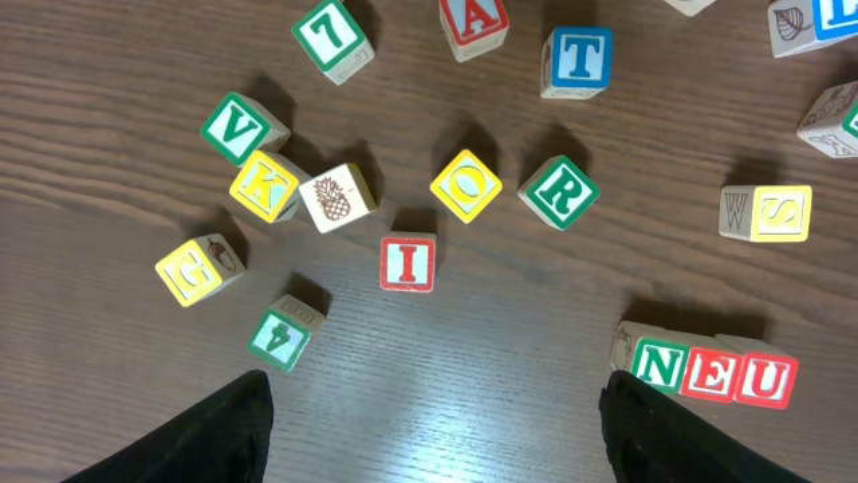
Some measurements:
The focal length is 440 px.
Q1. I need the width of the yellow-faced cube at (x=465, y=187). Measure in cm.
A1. 3.0cm

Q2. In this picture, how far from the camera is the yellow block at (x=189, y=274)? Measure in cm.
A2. 24.9cm

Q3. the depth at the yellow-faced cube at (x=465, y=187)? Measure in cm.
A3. 23.6cm

